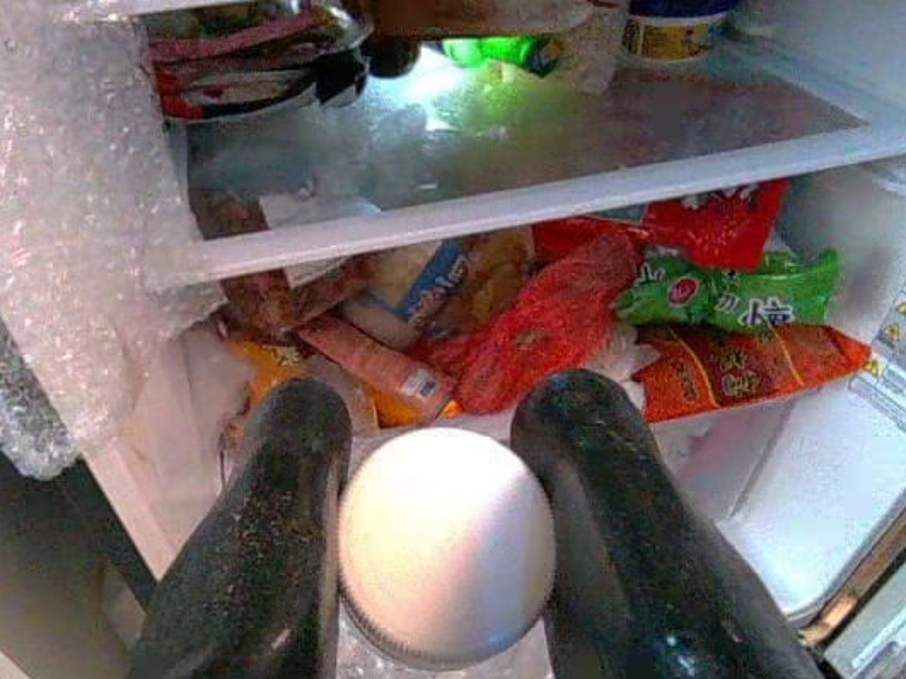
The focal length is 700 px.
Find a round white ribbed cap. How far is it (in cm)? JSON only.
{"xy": [446, 536], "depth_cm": 8.0}
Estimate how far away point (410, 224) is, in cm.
46.9
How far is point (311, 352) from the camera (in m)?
0.627
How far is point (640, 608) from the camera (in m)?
0.062
